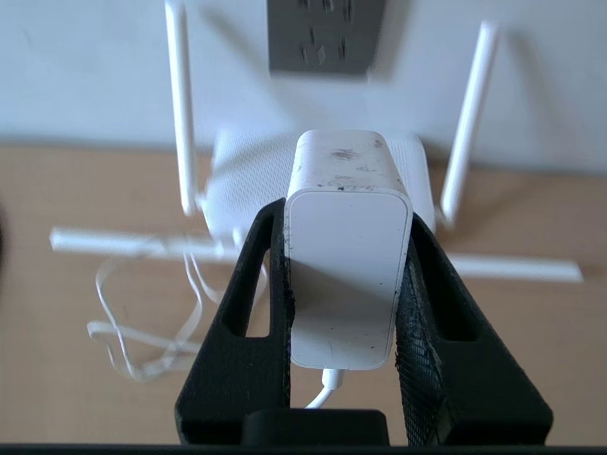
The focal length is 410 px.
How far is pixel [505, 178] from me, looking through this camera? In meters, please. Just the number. 0.440
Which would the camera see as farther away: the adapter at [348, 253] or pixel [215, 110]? pixel [215, 110]
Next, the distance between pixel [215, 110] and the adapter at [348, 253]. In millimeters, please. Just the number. 310
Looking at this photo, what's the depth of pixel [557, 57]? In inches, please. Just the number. 12.7
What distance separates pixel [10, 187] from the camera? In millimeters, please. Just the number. 401
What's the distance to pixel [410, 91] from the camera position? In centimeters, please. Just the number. 34.7
